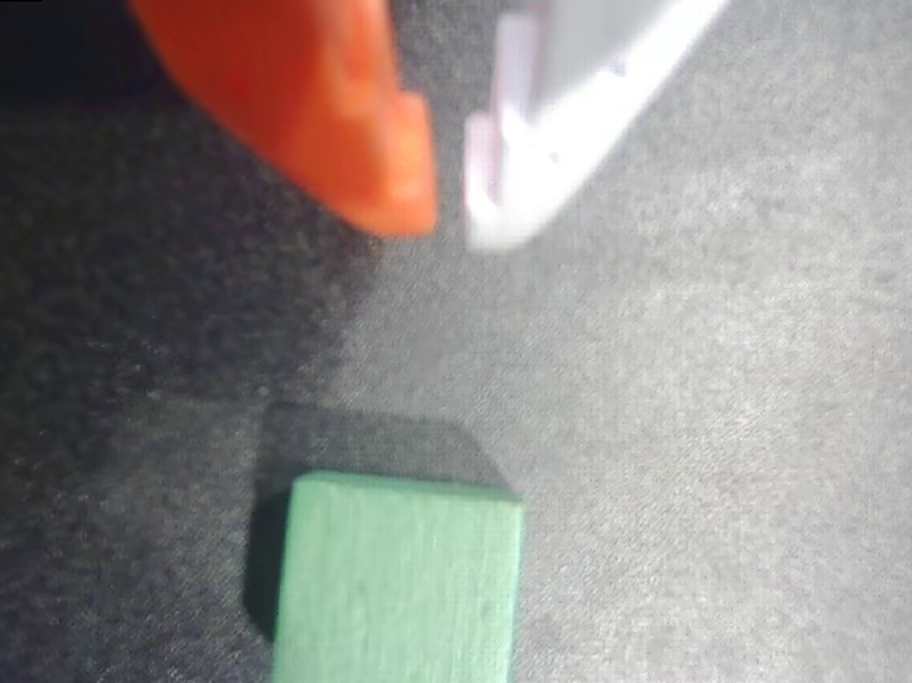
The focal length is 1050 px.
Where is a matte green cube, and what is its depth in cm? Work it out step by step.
Pixel: (399, 587)
Opposite edges: (280, 598), (515, 619)
Size in the image = √((515 - 280)² + (619 - 598)²) = 236 px
Real size ≈ 2.6 cm
Distance from the camera = focal length · real size / size in the image = 1050 · 2.6 / 236 = 11.6 cm
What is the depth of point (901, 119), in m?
0.14
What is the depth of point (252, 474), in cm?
12.9
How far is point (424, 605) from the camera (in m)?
0.12
